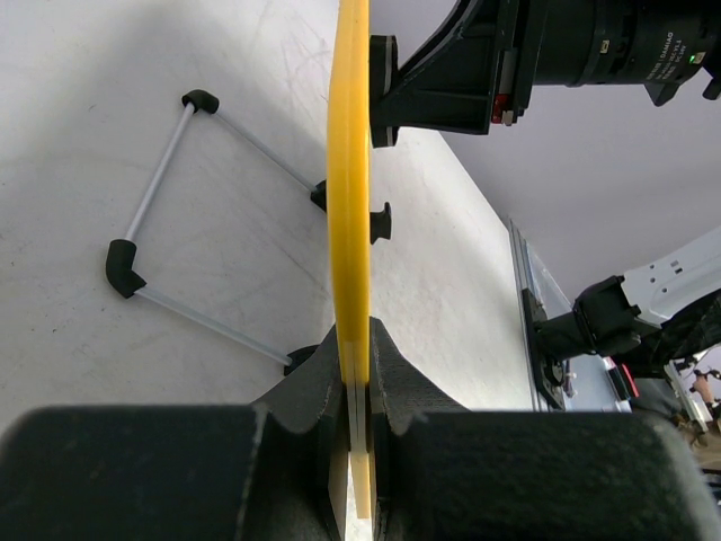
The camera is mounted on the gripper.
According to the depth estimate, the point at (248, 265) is 25.9 cm from the camera.
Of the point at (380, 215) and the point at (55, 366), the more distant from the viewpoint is the point at (380, 215).
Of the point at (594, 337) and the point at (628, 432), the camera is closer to the point at (628, 432).
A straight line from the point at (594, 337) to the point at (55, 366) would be 59.3 cm long.
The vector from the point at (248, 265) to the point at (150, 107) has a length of 10.4 cm.
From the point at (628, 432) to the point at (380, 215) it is 32.7 cm.
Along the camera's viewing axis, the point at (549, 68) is 27.2 cm out.
